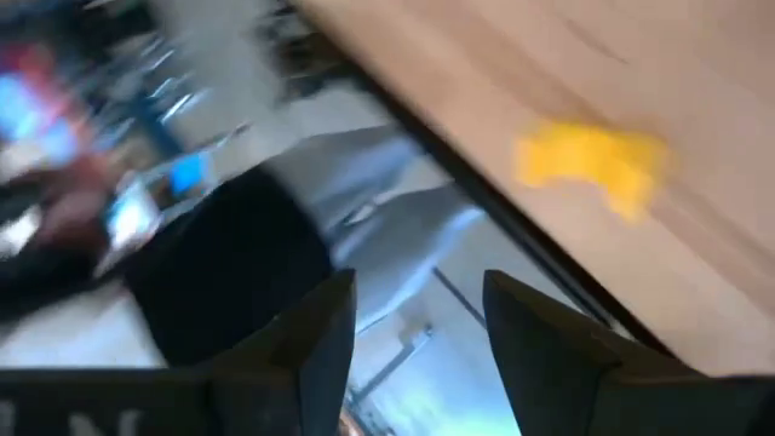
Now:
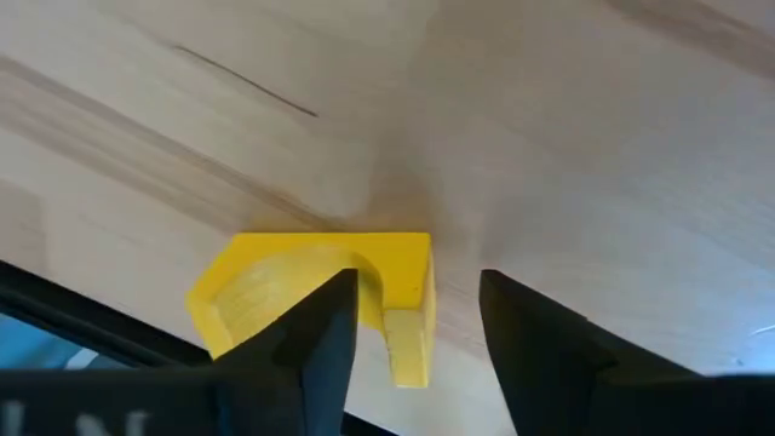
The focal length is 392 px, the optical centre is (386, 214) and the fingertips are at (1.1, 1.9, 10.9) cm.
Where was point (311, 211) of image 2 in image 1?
[599, 113]
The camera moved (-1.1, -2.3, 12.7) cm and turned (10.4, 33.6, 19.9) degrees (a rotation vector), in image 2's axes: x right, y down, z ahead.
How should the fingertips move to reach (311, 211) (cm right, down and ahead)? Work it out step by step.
Same point in image 1: (599, 113)
Lens distortion: small, but the point shifts too little to triangulate reliably
Estimated depth ≈ 11.2 cm
Right of the camera = (x - centre x) * depth / focal length = (311 - 386) * 11.2 / 392 = -2.1 cm
Down from the camera = (y - centre y) * depth / focal length = (211 - 214) * 11.2 / 392 = -0.1 cm
From the fingertips = (right, down, depth) - fingertips = (-2.1, -0.1, 11.2) - (1.1, 1.9, 10.9) = (-3.2, -2.0, 0.3) cm
Is that point where the fingertips would close? maybe
